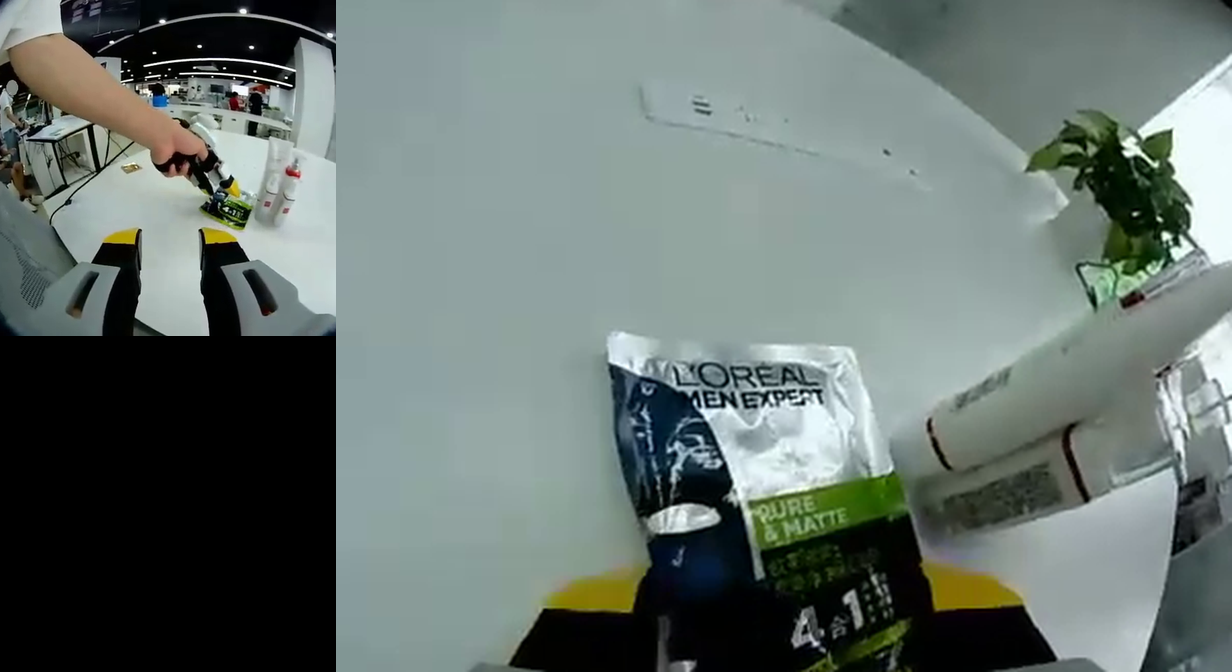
distance camera the surface at x=813, y=641
Measure in centimetres.
11.8

Guess how far the surface at x=414, y=418 is from the lens. Measure in centimetres.
9.7

Which has the lower depth value, the potted plant located at x=1122, y=205 or the tube located at x=1091, y=359?
tube

